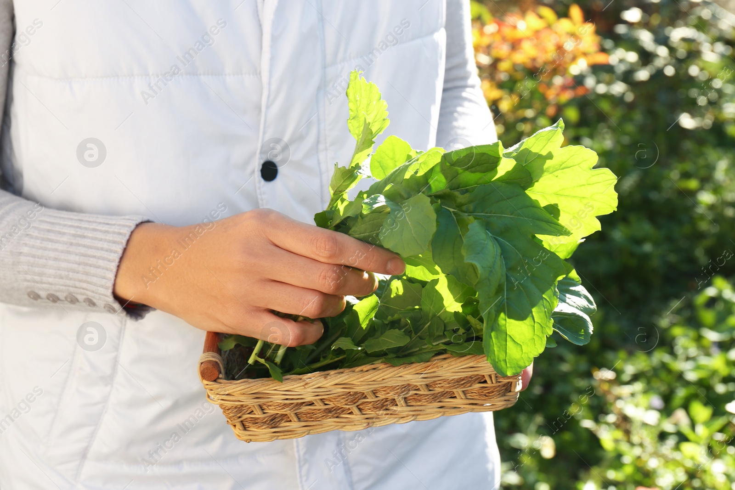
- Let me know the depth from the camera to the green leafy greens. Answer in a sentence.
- The green leafy greens sit about 495 mm away.
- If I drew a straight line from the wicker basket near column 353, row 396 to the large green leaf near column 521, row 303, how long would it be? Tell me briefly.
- Roughly 126 mm.
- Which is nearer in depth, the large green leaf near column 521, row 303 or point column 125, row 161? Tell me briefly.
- Should be the large green leaf near column 521, row 303.
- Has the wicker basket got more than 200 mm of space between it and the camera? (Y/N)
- Y
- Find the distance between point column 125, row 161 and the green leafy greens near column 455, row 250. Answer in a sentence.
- It's about 227 mm.
